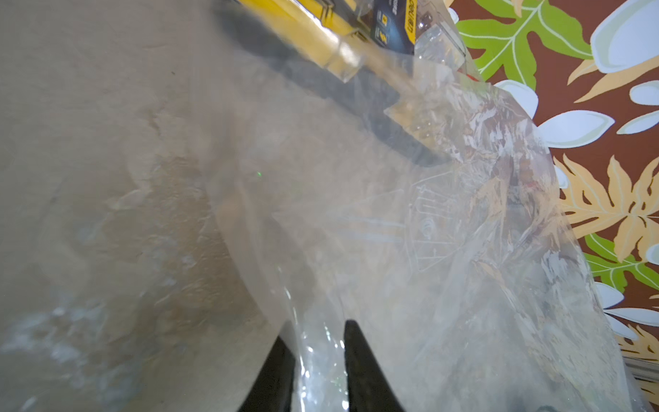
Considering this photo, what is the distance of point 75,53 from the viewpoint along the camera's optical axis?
8.9 centimetres

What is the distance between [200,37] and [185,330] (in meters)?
0.13

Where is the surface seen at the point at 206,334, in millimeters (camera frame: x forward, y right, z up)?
(103, -53, -51)

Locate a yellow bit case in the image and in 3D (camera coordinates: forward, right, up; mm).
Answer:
[317,28], at (119, -6, 84)

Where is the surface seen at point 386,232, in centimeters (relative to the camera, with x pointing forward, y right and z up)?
(17.8, 4.2, -1.8)

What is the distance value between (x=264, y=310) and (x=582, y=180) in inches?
22.32

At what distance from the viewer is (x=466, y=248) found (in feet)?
0.79

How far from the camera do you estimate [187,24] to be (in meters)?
0.12

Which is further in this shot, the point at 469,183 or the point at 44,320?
the point at 469,183

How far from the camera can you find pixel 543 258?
0.36 metres

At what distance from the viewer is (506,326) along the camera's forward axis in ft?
0.87

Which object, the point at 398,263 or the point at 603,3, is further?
the point at 603,3

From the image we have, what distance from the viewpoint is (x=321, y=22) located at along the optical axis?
0.390 ft

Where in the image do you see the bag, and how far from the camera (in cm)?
(447, 229), 22.7 cm

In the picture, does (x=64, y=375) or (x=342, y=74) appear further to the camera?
(x=342, y=74)

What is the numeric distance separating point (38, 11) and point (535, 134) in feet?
1.81

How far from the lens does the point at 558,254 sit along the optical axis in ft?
1.27

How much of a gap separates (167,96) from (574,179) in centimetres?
59.7

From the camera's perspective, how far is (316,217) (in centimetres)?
14.4
